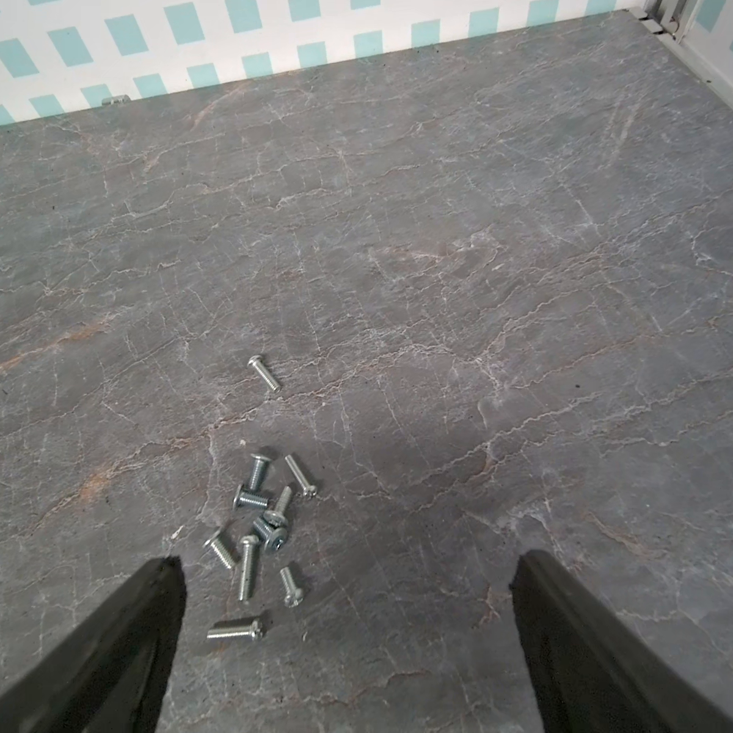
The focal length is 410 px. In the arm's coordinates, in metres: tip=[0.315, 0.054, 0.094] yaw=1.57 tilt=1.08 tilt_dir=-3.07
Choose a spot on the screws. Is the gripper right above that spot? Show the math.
Screws: pixel (259, 528)
Where the gripper would land: (376, 621)
Offset right in the image ≈ -0.051 m
Offset up in the image ≈ 0.033 m
Image right, in the arm's axes = (cos(yaw), sin(yaw)) = (cos(1.57), sin(1.57)) = (0.001, 1.000)
Image up, in the arm's axes = (-sin(yaw), cos(yaw)) = (-1.000, 0.001)
Move = offset right · image right + offset up · image up = -0.051 · (0.001, 1.000) + 0.033 · (-1.000, 0.001) = (-0.033, -0.051) m
New position = tip + move = (0.315, 0.054) + (-0.033, -0.051) = (0.282, 0.003) m
Distance to move = √((-0.033)² + (-0.051)²) = 0.061 m
Lined up (within 0.02 m)? 0.061 ≥ 0.02, so no
